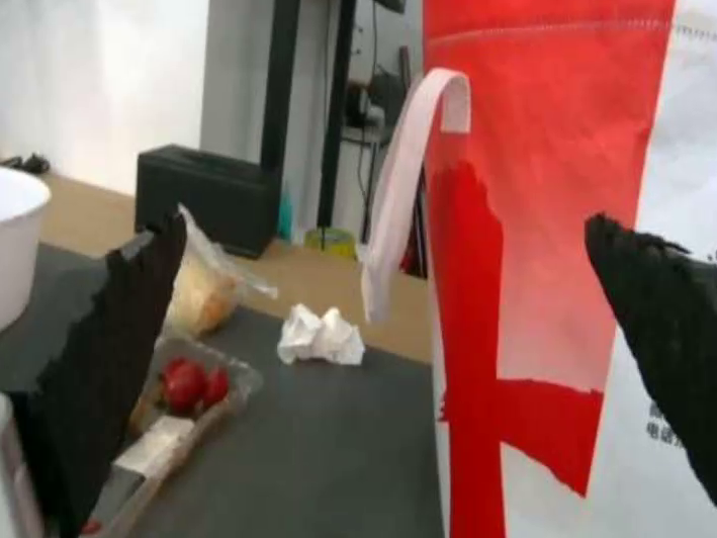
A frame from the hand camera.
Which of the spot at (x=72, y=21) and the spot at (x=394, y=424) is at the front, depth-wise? That would be the spot at (x=394, y=424).
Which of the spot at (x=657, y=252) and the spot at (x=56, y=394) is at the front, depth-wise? That would be the spot at (x=56, y=394).
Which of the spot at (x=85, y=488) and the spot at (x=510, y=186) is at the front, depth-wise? That would be the spot at (x=85, y=488).
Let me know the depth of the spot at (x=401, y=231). Maybe 26.1 centimeters.
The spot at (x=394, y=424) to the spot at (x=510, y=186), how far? Somewhere around 29.5 centimeters.
